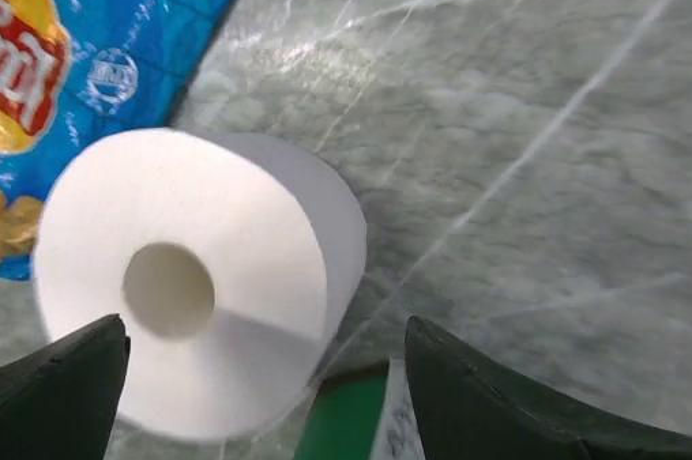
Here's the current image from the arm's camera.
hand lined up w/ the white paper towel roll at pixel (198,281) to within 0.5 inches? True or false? false
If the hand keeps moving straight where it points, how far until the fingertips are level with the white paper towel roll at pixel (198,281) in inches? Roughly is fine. Around 1 inch forward.
